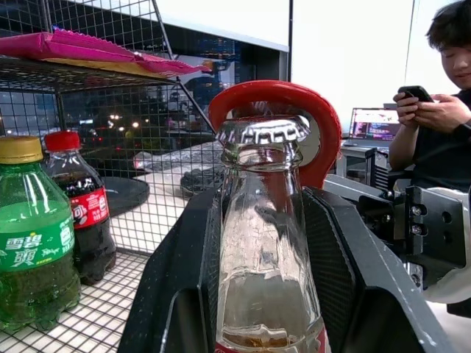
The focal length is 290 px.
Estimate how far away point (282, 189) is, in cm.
8.8
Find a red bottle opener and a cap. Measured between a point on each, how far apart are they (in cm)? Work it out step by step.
Red bottle opener: pixel (241, 95), depth ≈ 9.4 cm
Cap: pixel (18, 150), depth ≈ 21.8 cm
Difference in the image plane ≈ 16.7 cm
Depth difference = 21.8 - 9.4 = 12.4 cm
Distance = √(difference in the image plane² + depth difference²) = √(16.7² + 12.4²) = 20.8 cm
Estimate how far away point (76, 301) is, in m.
0.27
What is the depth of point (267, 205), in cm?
8.7
